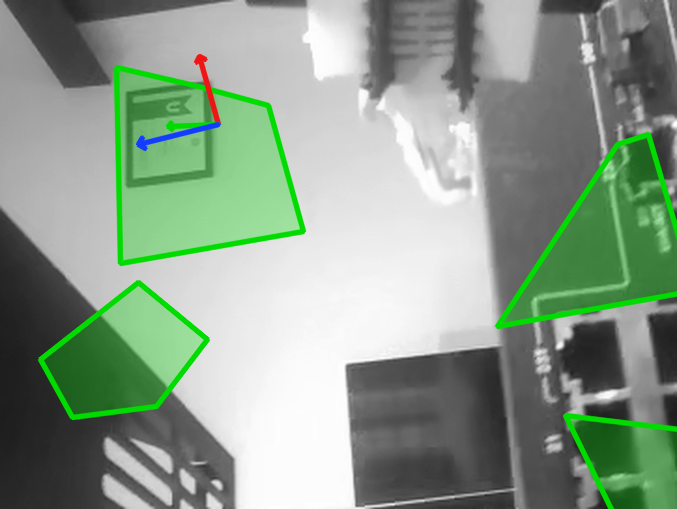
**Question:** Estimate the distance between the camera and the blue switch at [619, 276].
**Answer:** 19 centimetres.

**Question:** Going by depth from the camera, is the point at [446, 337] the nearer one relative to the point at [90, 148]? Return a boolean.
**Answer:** True

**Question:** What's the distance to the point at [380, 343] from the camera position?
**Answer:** 342 centimetres.

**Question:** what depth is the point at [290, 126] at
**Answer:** 405 centimetres.

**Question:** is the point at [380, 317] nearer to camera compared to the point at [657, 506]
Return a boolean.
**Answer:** False

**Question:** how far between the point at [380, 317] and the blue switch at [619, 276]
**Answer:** 329 centimetres.

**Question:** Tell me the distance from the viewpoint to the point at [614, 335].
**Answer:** 18 centimetres.

